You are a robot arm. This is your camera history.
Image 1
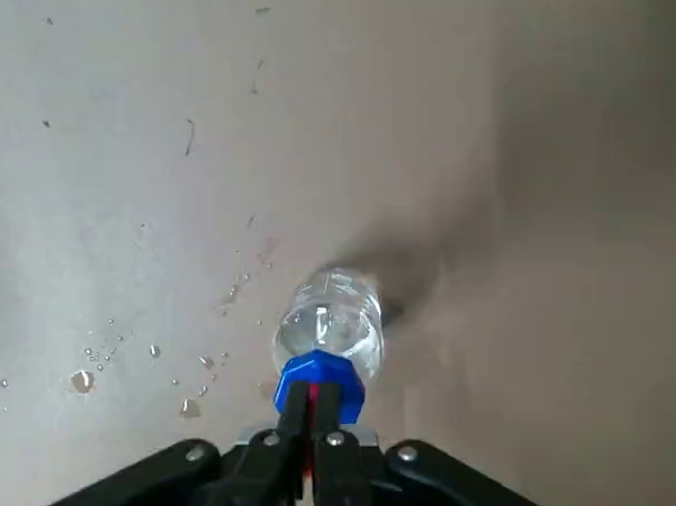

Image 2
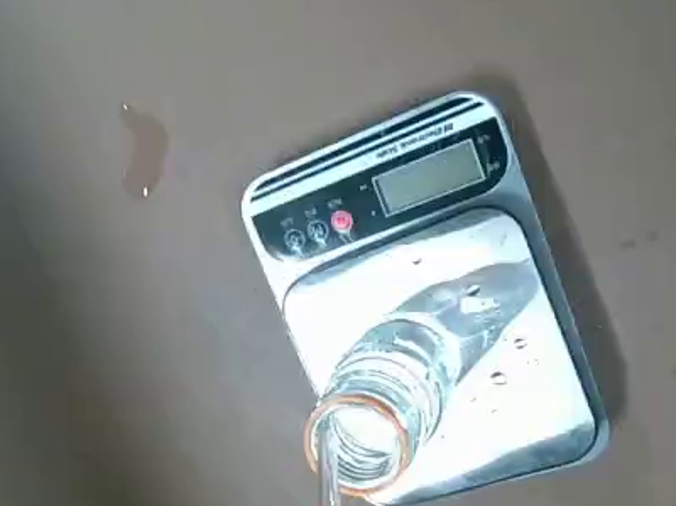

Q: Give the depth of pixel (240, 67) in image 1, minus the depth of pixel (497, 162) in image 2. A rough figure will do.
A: -80 mm
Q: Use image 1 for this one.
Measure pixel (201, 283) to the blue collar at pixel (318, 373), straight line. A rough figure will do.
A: approx. 137 mm
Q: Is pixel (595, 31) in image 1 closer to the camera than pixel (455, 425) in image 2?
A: yep
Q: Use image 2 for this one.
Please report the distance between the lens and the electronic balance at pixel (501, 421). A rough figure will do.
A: approx. 333 mm
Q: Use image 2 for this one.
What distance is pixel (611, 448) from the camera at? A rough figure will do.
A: approx. 350 mm
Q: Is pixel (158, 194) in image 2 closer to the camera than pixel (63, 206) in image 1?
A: nope
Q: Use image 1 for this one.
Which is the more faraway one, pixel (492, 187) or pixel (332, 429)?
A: pixel (492, 187)
